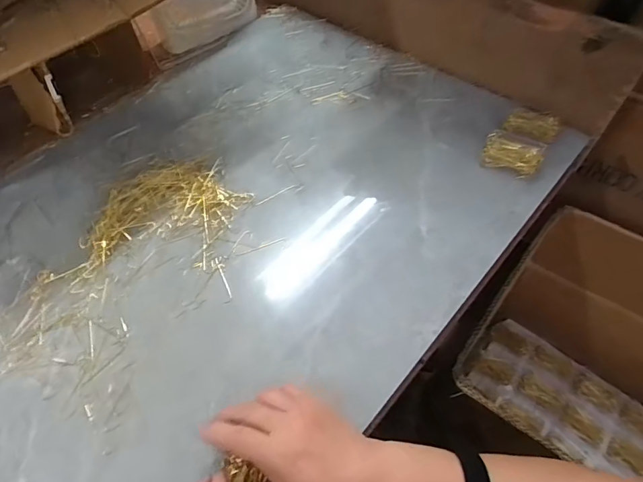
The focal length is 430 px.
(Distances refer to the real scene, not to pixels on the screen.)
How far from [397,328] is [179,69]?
569 mm

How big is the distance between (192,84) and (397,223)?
0.422m

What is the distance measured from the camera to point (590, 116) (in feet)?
2.021

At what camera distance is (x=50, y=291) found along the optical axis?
0.479m

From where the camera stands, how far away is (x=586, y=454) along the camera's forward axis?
2.504 feet

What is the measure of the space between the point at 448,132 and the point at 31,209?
0.582 metres

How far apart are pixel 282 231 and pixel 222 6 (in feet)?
1.732

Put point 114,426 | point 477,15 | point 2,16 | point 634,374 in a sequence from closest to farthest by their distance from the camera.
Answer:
point 114,426 < point 2,16 < point 477,15 < point 634,374

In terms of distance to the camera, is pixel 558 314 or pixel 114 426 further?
pixel 558 314

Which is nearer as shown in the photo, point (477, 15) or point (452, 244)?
point (452, 244)

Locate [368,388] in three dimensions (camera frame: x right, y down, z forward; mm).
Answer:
(46, 142, 414)

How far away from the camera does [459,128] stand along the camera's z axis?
61.8cm

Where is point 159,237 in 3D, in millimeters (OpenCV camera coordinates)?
(-201, -4, 530)

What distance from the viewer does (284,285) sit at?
0.481 metres

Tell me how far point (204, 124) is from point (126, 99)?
0.478 ft

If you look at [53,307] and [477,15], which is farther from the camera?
[477,15]

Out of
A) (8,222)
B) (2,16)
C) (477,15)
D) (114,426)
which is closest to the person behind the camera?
(114,426)

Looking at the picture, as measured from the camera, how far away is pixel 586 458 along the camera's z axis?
2.505ft

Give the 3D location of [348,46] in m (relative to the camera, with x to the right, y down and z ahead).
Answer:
(0.047, -0.347, 0.762)

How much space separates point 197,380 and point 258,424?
4.19 inches

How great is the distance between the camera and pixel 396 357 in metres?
0.436

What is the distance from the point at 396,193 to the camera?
539mm

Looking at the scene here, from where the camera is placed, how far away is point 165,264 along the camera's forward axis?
1.665 feet
